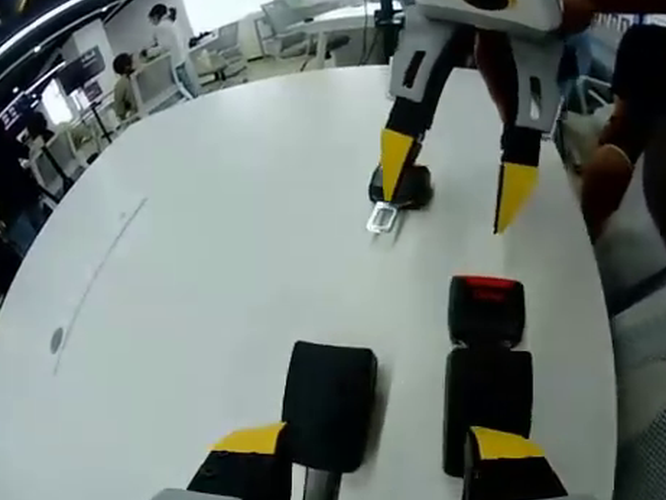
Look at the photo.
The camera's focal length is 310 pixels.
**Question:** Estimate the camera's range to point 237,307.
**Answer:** 24.3cm.

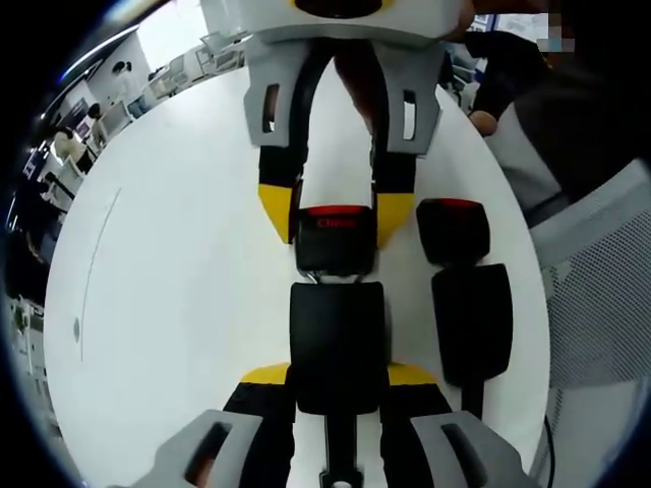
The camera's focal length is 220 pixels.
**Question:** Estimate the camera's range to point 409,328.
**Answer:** 13.2cm.

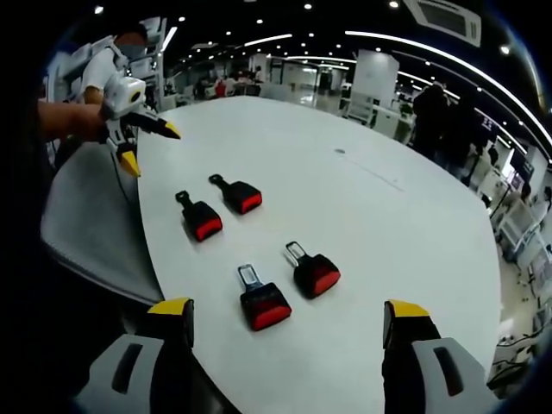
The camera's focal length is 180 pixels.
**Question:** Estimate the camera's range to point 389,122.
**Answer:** 200.3cm.

